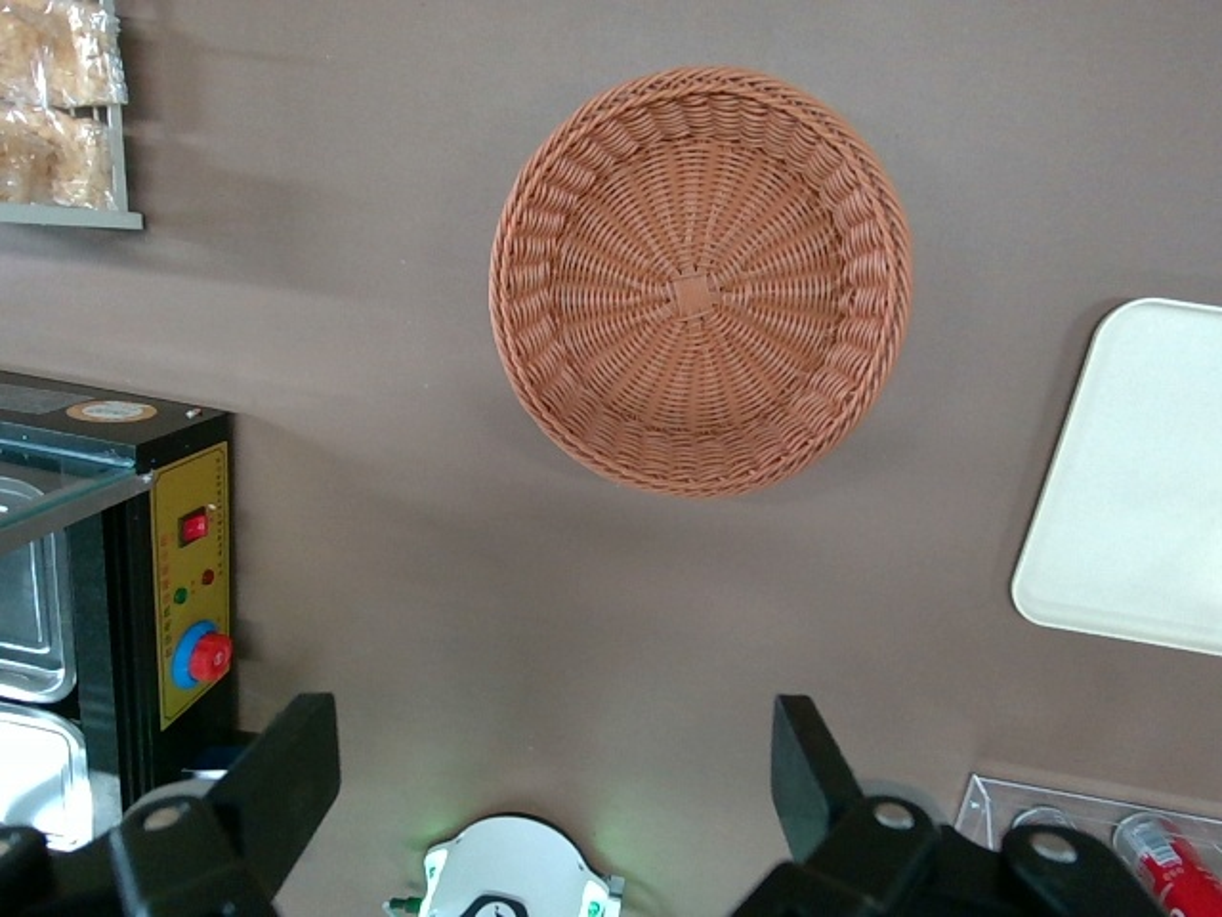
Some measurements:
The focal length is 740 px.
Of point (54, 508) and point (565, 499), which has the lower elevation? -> point (565, 499)
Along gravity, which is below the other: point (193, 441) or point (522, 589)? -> point (522, 589)
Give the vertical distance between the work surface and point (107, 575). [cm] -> 13.5 cm
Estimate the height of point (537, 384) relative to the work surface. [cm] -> 4.9 cm
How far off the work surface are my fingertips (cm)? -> 44.9 cm
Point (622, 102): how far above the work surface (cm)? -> 5.8 cm
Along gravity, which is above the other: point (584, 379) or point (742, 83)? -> point (742, 83)
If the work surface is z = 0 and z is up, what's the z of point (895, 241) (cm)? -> 5.8 cm
